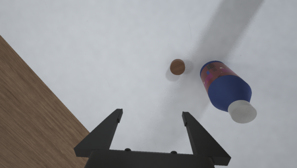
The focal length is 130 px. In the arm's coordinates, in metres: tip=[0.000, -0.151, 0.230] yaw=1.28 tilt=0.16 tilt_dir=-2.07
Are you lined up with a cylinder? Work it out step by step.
Cylinder: pixel (177, 67)
Going straight down, the gripper lands at: (166, 65)
Error right in the picture ≈ 0.029 m
Error up in the picture ≈ 0.004 m
Picture right, in the arm's axes = (cos(yaw), sin(yaw)) = (cos(1.28), sin(1.28)) = (0.287, 0.958)
Picture up, in the arm's axes = (-sin(yaw), cos(yaw)) = (-0.958, 0.287)
Move = error right * picture right + error up * picture up = 0.029 * (0.287, 0.958) + 0.004 * (-0.958, 0.287) = (0.004, 0.029) m
Goal = tip + move = (0.000, -0.151) + (0.004, 0.029) = (0.004, -0.122) m
Length of the move = sqrt(0.004^2 + 0.029^2) = 0.029 m
Lined up (within 0.02 m)? 0.029 >= 0.02, so no
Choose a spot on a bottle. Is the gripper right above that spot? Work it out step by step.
Bottle: pixel (228, 91)
Going straight down, the gripper lands at: (166, 65)
Error right in the picture ≈ 0.105 m
Error up in the picture ≈ 0.005 m (as if seen from straight overhead; perspective puts the point's pixel below the landing spot)
Picture right, in the arm's axes = (cos(yaw), sin(yaw)) = (cos(1.28), sin(1.28)) = (0.287, 0.958)
Picture up, in the arm's axes = (-sin(yaw), cos(yaw)) = (-0.958, 0.287)
Move = error right * picture right + error up * picture up = 0.105 * (0.287, 0.958) + 0.005 * (-0.958, 0.287) = (0.025, 0.102) m
Goal = tip + move = (0.000, -0.151) + (0.025, 0.102) = (0.025, -0.049) m
Length of the move = sqrt(0.025^2 + 0.102^2) = 0.105 m
Lined up (within 0.02 m)? 0.105 >= 0.02, so no
